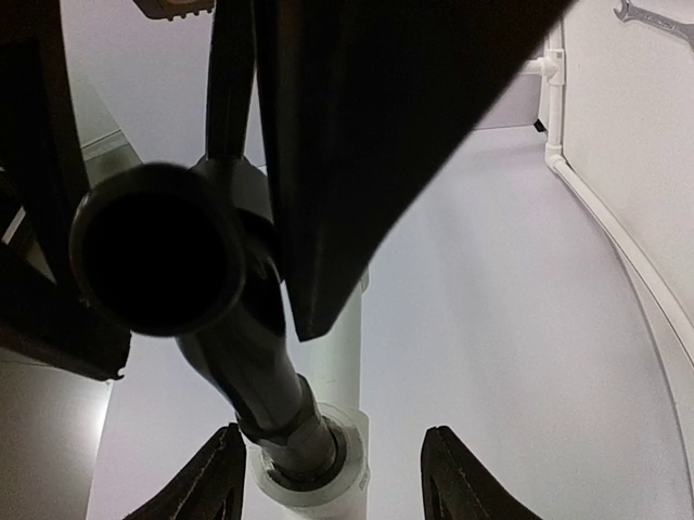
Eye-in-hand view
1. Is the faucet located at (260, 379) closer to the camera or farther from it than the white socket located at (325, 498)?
closer
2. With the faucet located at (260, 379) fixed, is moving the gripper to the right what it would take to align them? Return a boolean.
False
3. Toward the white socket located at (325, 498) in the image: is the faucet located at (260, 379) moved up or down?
down
